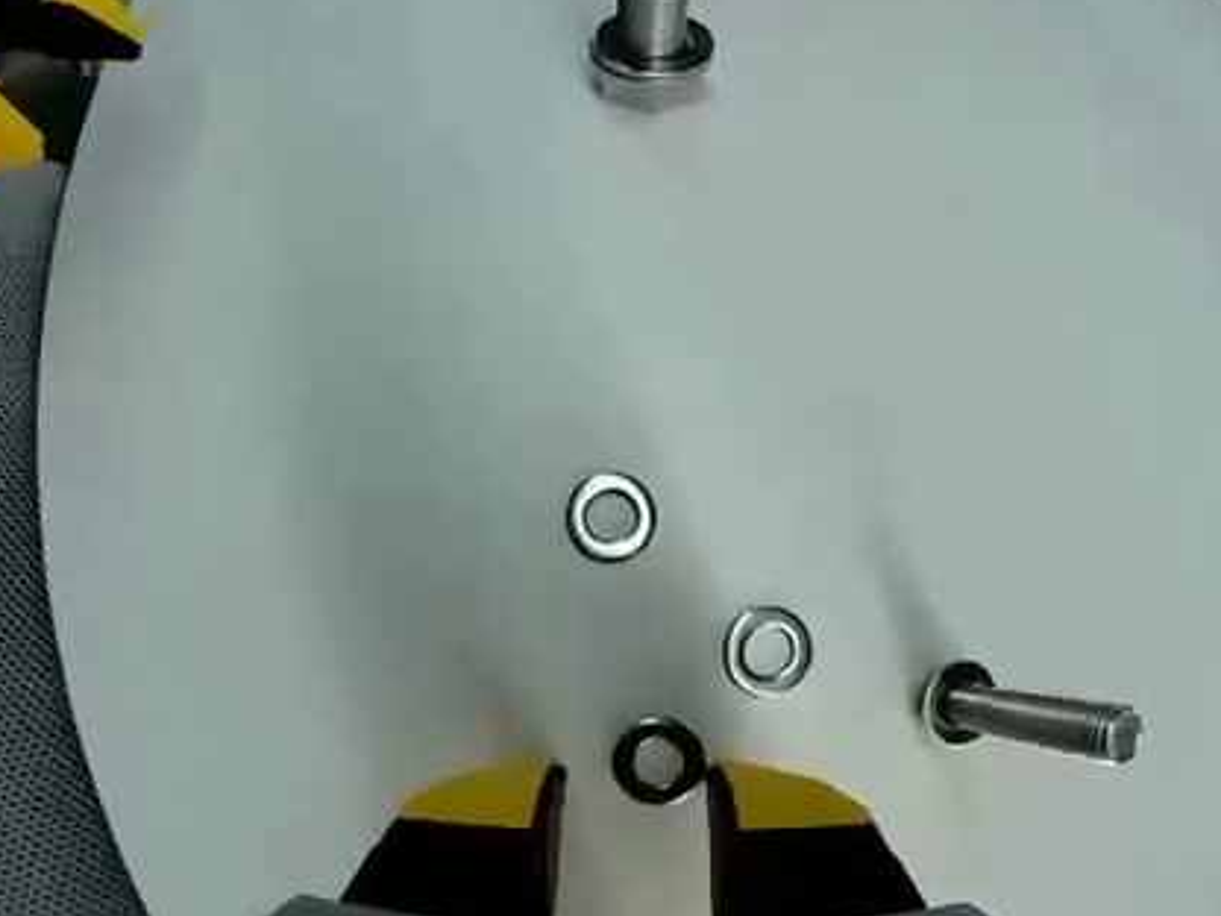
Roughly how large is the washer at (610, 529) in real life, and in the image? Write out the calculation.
Actual size ~ 1.9 cm
Endpoints: (610, 474), (610, 562)
Size in pixels = 562 - 474 = 88 px
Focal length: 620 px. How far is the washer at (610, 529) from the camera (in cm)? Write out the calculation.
Distance from the camera = focal length * actual size / size in pixels = 620 * 1.9 / 88 = 13.4 cm
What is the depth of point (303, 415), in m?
0.143
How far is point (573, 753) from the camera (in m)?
0.125
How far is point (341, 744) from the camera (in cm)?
12.6
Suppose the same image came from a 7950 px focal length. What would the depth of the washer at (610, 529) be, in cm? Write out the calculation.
Distance from the camera = focal length * actual size / size in pixels = 7950 * 1.9 / 88 = 171.6 cm
